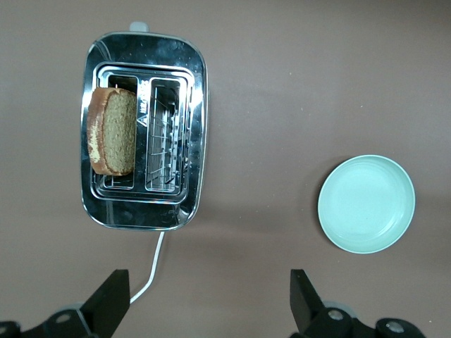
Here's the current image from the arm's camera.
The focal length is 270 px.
1. Euclidean distance, fingertips → the toaster at pixel (144,129)? (in metres) Leave out the unit.
0.227
